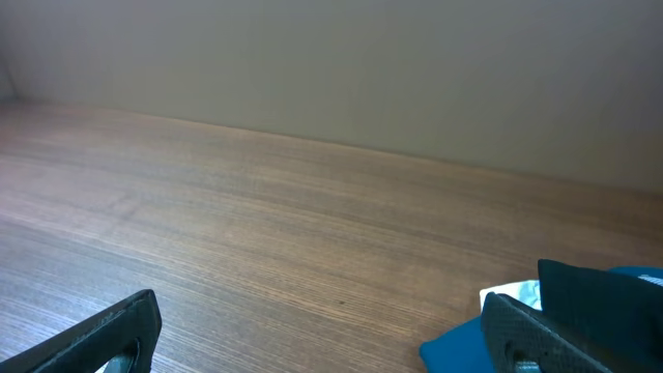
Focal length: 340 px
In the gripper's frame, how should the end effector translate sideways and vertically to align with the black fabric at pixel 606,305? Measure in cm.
right: 23.1 centimetres, then down: 13.5 centimetres
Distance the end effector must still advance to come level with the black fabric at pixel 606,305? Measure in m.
0.141 metres
